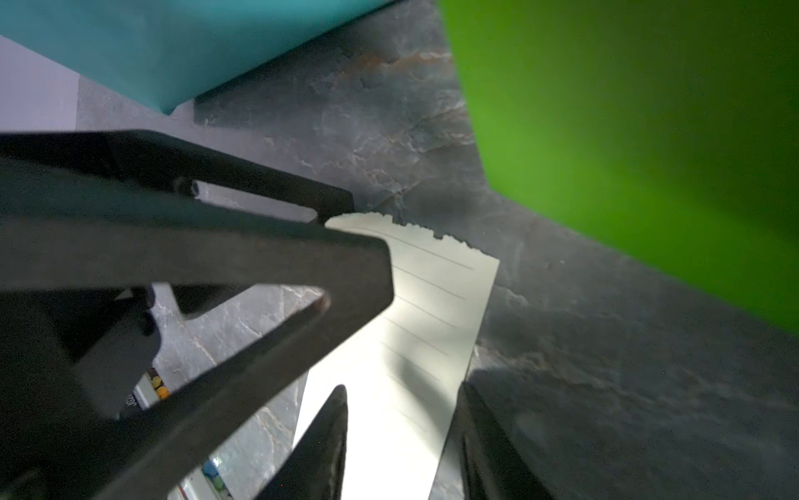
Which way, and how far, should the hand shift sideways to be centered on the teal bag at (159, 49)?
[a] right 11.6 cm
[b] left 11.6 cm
b
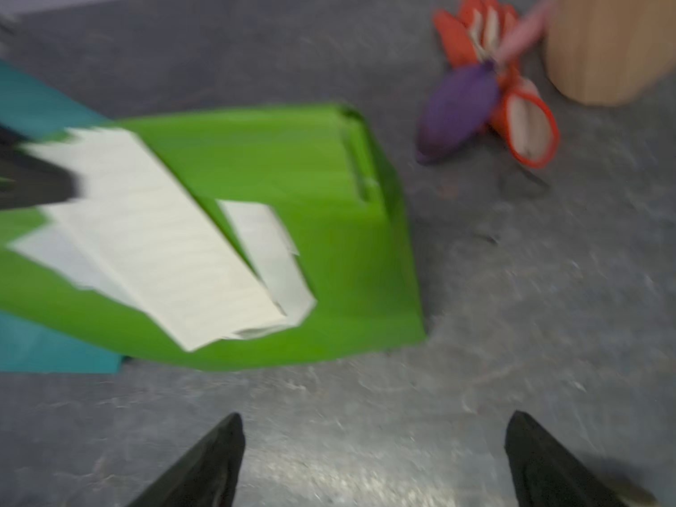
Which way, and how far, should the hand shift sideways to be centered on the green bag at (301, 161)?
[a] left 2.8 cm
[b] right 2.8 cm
a
